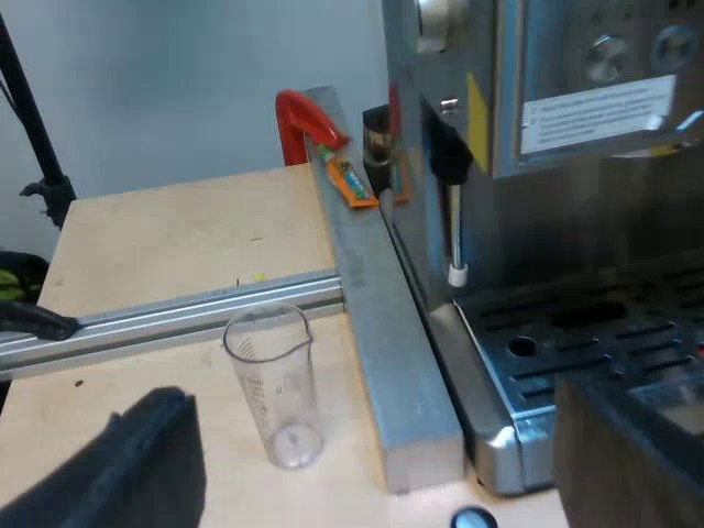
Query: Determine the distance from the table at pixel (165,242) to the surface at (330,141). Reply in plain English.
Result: Between the table at pixel (165,242) and the surface at (330,141), the distance is 19.9 cm.
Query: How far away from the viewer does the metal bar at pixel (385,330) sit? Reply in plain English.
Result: Measured from the camera, the metal bar at pixel (385,330) is 48.3 cm away.
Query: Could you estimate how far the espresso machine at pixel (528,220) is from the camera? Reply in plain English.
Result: The camera sees the espresso machine at pixel (528,220) at a depth of 46.5 cm.
